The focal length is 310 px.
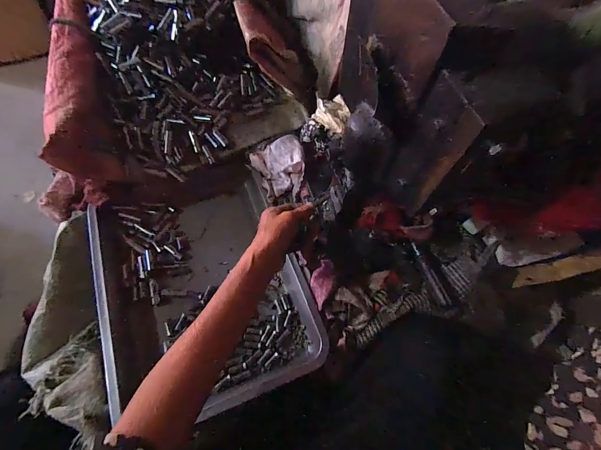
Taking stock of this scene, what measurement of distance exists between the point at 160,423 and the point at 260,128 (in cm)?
46.2

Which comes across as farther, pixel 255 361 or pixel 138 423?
pixel 255 361

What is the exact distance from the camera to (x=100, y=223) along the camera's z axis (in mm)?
479

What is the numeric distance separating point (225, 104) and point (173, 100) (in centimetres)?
8.9

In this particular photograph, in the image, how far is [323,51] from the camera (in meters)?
0.49

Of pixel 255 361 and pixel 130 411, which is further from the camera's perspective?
pixel 255 361

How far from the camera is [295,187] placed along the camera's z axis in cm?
51.9

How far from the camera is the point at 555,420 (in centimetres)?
27.6

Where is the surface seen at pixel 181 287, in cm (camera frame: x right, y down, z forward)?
(-18.7, 9.9, 48.5)

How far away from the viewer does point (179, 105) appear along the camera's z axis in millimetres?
538

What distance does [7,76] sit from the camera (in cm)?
139.9

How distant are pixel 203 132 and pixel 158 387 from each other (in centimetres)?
40.0

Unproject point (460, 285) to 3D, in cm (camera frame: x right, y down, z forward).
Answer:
(23.4, 8.9, 44.9)

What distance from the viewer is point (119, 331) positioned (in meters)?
0.42

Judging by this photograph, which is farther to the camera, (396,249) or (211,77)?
(211,77)

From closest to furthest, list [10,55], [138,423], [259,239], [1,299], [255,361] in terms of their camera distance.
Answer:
[138,423], [259,239], [255,361], [1,299], [10,55]

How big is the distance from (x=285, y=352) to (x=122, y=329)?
22.9 cm

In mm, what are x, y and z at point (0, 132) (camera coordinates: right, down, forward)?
(-1402, -433, 1434)

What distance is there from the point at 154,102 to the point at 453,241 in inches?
21.24

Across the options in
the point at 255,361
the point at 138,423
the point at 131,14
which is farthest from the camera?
the point at 131,14

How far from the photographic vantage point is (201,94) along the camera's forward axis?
0.55 meters

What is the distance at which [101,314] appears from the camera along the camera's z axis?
0.41 metres

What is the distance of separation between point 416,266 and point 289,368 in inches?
9.49
